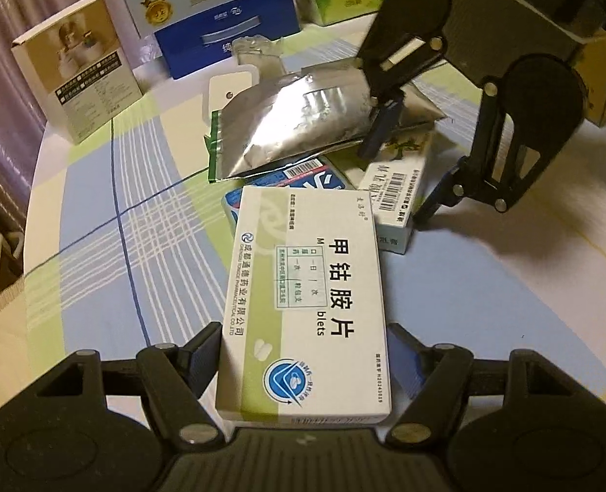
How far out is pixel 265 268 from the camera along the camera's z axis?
173mm

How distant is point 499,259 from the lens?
0.209 meters

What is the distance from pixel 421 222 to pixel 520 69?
120 mm

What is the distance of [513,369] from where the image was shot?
0.079 metres

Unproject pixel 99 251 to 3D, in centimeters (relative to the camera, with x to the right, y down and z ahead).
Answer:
(-18.1, 0.5, 28.9)

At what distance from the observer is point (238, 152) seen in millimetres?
256

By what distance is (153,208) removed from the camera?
1.020ft

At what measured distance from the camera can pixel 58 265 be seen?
11.39 inches

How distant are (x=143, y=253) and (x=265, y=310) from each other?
16.5 centimetres

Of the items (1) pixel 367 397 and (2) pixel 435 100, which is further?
(2) pixel 435 100

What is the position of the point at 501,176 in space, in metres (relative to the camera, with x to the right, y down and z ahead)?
(0.104, -0.037, 0.169)

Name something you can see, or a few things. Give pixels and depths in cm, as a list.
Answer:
- white box (303, 300): 16.4 cm

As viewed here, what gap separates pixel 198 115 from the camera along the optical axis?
0.404 meters

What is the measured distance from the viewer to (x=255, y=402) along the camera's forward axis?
134 millimetres

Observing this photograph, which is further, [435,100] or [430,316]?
[435,100]

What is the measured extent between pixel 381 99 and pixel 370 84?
0.041 feet

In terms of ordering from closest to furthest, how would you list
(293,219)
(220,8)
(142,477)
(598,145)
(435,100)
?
(142,477)
(293,219)
(598,145)
(435,100)
(220,8)

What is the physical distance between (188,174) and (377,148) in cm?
18.4
